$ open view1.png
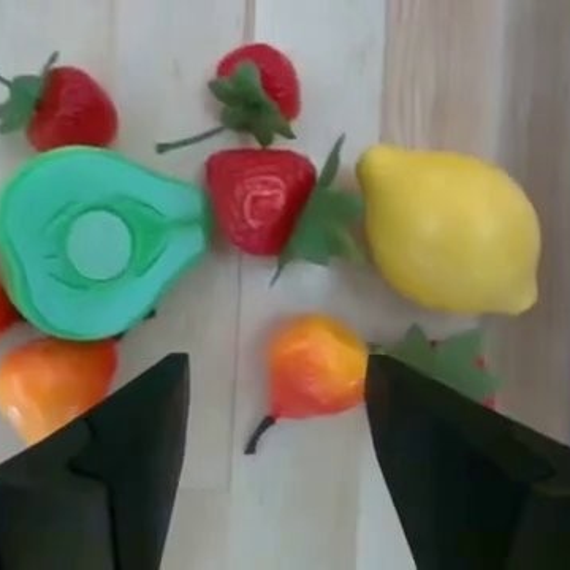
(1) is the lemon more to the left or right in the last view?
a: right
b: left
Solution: a
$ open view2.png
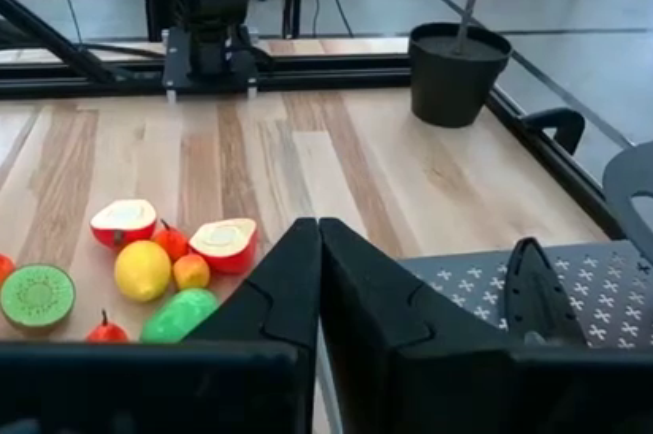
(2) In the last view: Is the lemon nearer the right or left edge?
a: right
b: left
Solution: b
